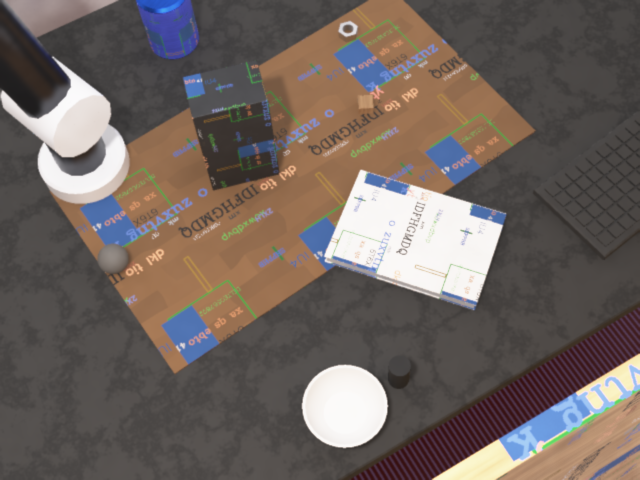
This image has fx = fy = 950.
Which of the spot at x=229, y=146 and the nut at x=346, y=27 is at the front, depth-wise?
The spot at x=229, y=146.

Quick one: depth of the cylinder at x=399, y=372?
About 1.12 meters.

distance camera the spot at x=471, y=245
About 1.22 meters.

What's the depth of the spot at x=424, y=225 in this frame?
About 1.24 meters.

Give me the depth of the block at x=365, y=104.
About 1.33 meters.

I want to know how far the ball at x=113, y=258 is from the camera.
About 1.21 meters.

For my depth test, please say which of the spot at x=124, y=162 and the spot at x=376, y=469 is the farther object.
The spot at x=376, y=469.

